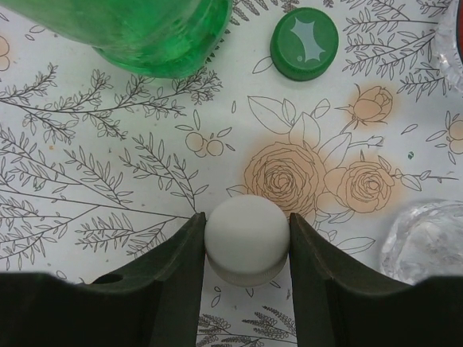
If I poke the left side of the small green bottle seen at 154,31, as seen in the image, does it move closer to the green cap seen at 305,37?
yes
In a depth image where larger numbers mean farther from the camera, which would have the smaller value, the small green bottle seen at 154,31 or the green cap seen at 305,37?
the small green bottle
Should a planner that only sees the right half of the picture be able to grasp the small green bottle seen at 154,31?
no
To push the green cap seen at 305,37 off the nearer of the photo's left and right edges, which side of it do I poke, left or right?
left
